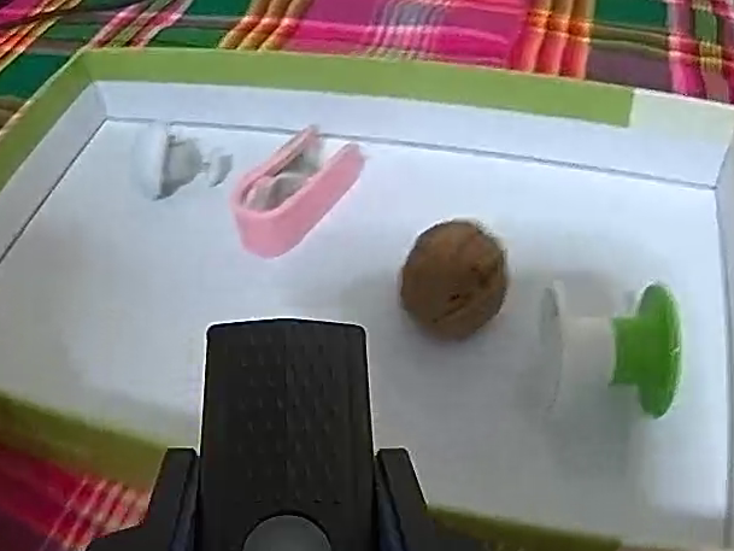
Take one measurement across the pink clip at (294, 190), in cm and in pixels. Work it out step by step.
Actual span: about 2.5 cm
Opposite edges: (265, 161), (322, 217)
Span in pixels = sqrt((322 - 265)^2 + (217 - 161)^2) = 80 px
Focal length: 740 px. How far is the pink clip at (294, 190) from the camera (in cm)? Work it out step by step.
Depth = focal length * actual span / span in pixels = 740 * 2.5 / 80 = 23.1 cm
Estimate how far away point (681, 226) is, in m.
0.21
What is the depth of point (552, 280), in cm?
20.9
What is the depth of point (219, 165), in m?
0.26
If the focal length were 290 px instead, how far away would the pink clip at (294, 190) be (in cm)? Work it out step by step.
Depth = focal length * actual span / span in pixels = 290 * 2.5 / 80 = 9.1 cm
